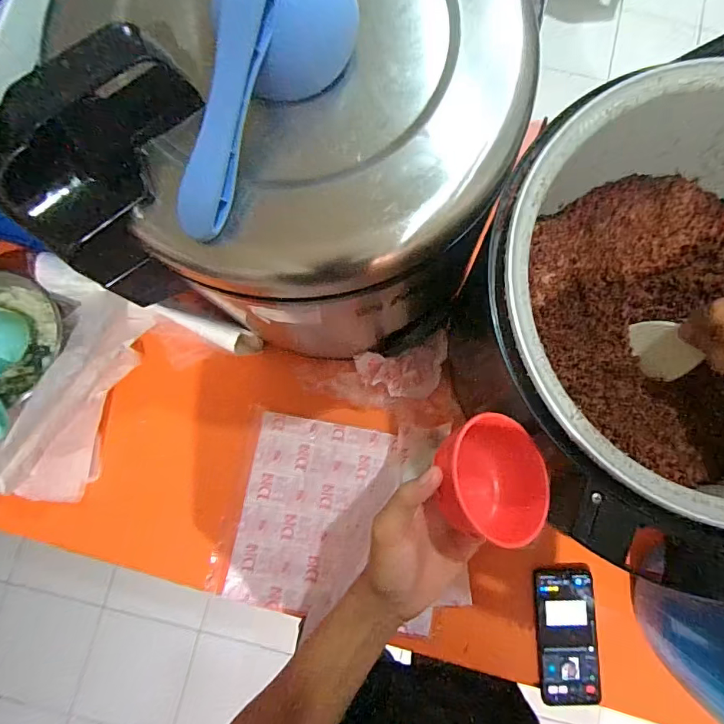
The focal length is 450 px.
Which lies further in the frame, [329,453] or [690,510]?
[329,453]

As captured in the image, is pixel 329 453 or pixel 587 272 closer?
pixel 587 272

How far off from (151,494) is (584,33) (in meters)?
1.953

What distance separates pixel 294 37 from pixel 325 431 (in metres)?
0.459

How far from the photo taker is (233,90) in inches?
11.02

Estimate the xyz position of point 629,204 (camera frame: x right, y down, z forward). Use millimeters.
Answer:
(288, -167, 465)

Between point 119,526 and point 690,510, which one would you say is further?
point 119,526

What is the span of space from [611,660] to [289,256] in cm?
175.1

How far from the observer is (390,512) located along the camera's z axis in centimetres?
30.6

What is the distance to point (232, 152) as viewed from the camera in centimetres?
29.2

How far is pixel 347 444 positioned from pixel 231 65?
46.7cm

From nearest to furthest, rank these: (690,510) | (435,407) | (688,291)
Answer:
(690,510), (688,291), (435,407)

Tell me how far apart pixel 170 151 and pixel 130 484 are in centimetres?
58.7

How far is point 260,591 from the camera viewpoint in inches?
24.21

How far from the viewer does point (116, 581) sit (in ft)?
5.118

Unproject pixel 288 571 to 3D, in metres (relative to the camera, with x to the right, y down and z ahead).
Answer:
(-0.097, 0.282, 0.611)

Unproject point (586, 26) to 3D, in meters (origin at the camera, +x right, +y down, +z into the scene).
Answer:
(0.791, -1.174, 1.543)

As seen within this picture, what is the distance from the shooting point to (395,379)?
61.6 centimetres

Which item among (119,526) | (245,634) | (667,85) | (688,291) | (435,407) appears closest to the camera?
(667,85)

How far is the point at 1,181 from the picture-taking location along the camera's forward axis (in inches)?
11.55

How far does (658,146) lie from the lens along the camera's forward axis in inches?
17.90

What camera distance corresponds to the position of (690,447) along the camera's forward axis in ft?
1.337

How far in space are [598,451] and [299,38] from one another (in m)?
0.347
